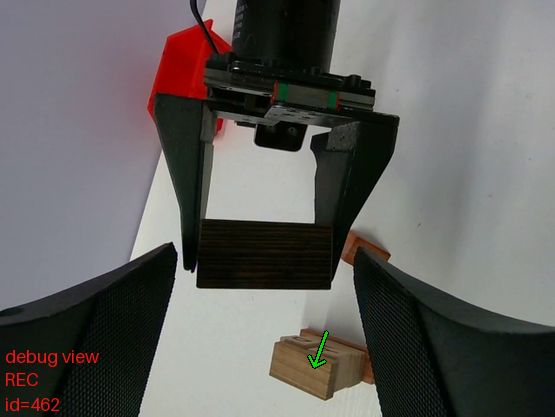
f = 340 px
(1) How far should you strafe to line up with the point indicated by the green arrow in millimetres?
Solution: 38 mm to the right
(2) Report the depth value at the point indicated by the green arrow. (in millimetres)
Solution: around 282 mm
